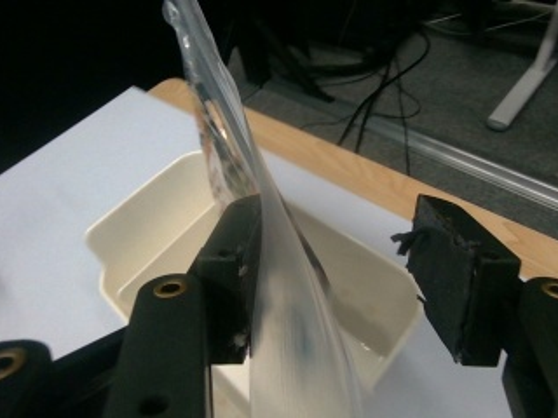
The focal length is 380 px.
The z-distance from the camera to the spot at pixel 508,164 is 1.2 m.
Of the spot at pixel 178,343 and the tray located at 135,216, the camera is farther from the tray located at 135,216.
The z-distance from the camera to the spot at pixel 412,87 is 1.5 m.
